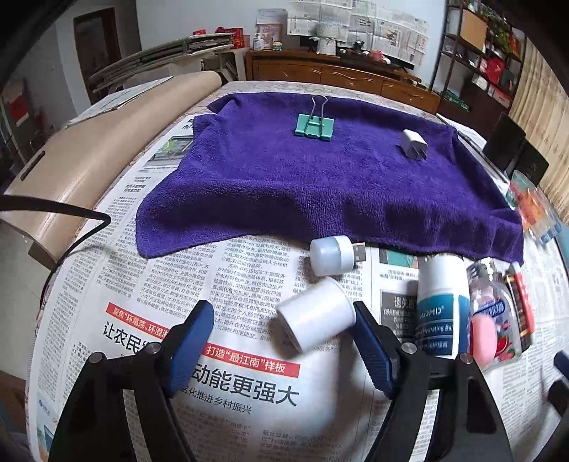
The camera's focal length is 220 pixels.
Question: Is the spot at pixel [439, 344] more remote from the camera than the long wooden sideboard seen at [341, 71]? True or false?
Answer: false

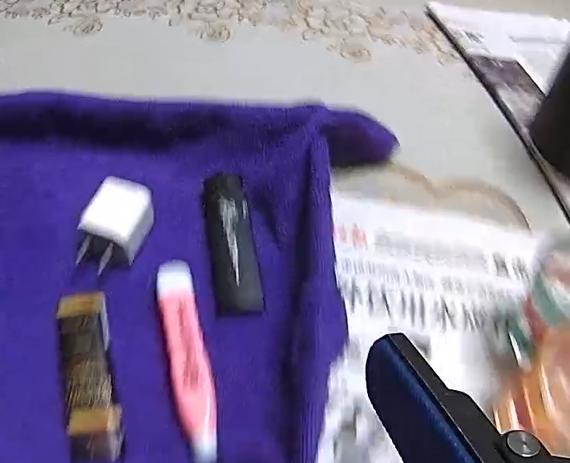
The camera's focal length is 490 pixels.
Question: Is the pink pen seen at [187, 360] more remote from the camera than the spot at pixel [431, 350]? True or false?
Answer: false

